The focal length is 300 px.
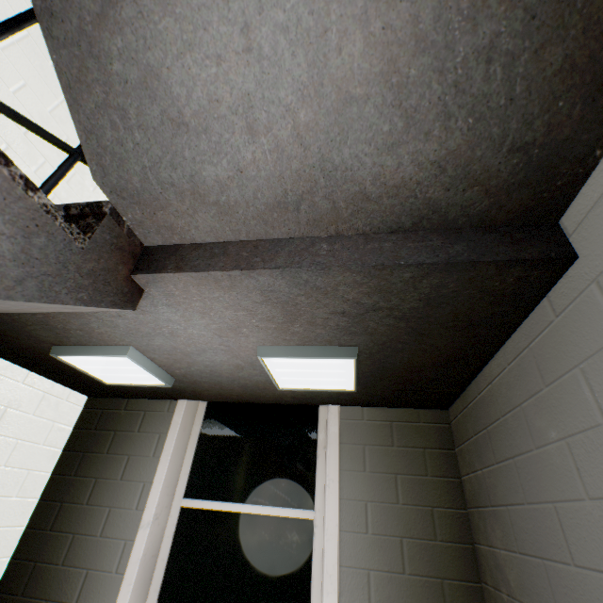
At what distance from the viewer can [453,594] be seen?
165 centimetres

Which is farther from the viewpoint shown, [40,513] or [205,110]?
[40,513]

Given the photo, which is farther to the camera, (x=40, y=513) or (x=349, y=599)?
(x=40, y=513)

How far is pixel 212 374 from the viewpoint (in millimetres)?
1968

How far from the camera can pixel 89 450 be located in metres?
2.40

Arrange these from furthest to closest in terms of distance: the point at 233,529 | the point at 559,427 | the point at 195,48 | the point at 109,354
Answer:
the point at 233,529
the point at 109,354
the point at 559,427
the point at 195,48

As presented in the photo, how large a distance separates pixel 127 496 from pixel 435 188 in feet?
8.92

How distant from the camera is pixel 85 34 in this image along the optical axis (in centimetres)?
82

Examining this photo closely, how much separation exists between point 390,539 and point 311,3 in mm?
2475

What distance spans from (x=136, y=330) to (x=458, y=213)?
4.98 ft

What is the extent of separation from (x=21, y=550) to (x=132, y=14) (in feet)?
10.3

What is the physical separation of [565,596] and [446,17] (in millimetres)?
1738

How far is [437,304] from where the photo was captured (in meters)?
1.15

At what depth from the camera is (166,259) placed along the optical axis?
1166mm

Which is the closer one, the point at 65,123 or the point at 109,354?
the point at 109,354

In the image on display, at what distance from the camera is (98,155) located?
955 mm

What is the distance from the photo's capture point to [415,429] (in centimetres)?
215

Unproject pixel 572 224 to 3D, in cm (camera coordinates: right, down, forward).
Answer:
(83, -24, 92)

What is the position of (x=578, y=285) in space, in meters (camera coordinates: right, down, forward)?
(0.83, -0.05, 0.90)

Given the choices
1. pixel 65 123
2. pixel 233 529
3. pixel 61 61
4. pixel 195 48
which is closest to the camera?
pixel 195 48

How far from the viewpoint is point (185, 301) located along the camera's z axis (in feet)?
4.15

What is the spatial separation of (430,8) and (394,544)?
2422 mm

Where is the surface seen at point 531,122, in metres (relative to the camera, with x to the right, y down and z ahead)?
(0.58, -0.46, 0.77)
